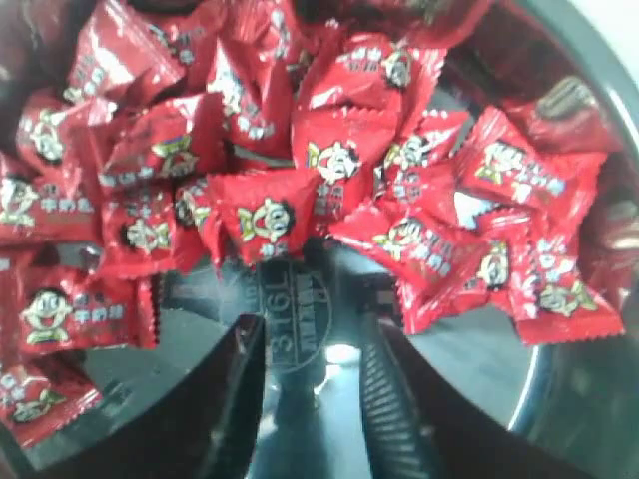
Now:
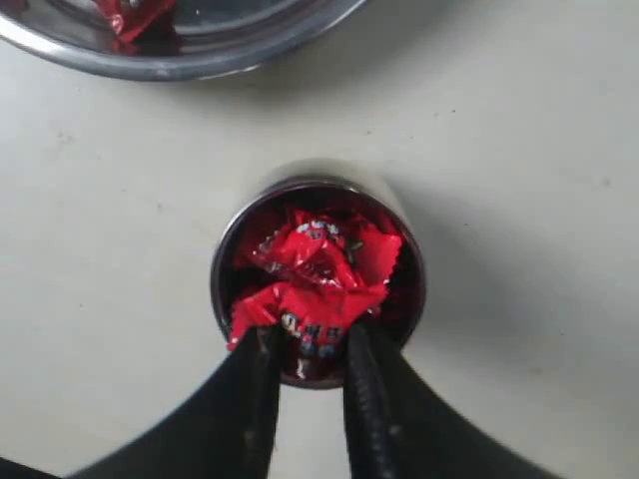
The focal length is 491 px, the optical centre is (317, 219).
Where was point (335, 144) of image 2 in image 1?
out of view
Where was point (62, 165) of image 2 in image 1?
out of view
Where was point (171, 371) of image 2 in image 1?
out of view
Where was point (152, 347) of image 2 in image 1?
out of view
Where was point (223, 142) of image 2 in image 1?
out of view
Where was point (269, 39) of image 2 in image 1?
out of view
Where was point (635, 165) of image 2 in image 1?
out of view
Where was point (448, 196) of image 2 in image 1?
out of view
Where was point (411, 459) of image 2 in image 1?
on the gripper
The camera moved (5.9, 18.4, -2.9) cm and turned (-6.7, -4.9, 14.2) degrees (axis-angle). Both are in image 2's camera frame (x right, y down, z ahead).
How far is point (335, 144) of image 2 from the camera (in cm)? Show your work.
Same point in image 1: out of view, so can't triangulate
Depth by eye: about 21.3 cm
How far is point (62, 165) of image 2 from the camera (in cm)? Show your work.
Same point in image 1: out of view, so can't triangulate
Depth by eye: about 21.9 cm
